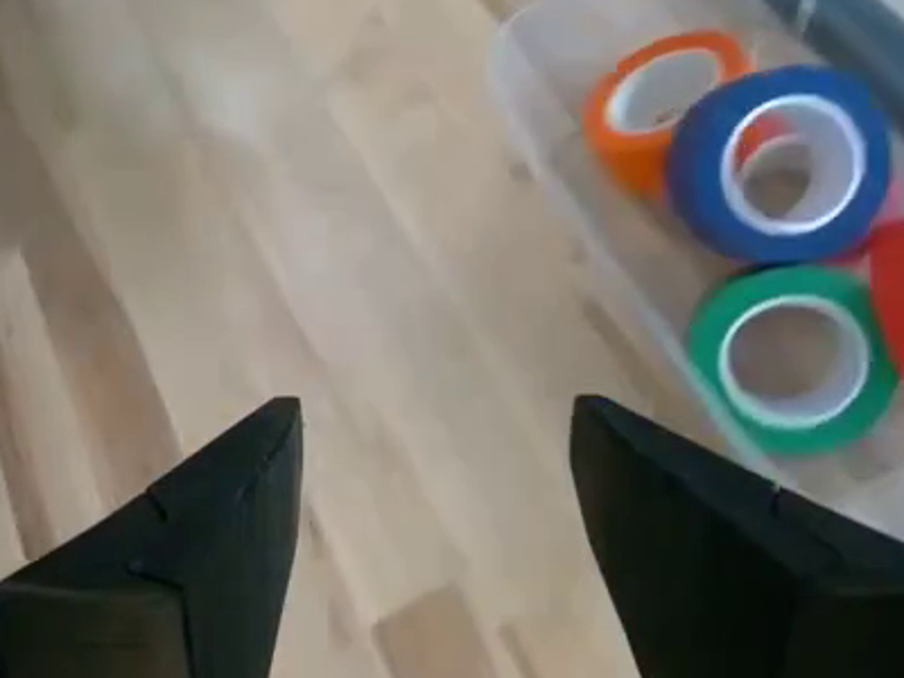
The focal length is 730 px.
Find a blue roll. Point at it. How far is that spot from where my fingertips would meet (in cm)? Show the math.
Where the fingertips would meet: pixel (448, 423), depth ~ 10.9 cm
Blue roll: pixel (807, 102), depth ~ 22.4 cm
Ahead = object depth - fingertip depth = 22.4 - 10.9 = 11.5 cm
Right of the fingertips ~ 12.2 cm
Down from the fingertips ~ -7.9 cm
Total distance = sqrt(ahead**2 + right**2 + down**2) = sqrt(11.5**2 + 12.2**2 + (-7.9)**2) = 18.5 cm
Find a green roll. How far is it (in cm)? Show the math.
Position in the image: (807, 423)
Opposite edges: (761, 272), (824, 451)
Size in pixels = sqrt((824 - 761)**2 + (451 - 272)**2) = 190 px
True size ~ 6.2 cm
Depth = focal length * true size / size in pixels = 730 * 6.2 / 190 = 23.8 cm
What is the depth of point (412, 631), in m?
0.274
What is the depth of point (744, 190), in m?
0.243
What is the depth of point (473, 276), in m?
0.311
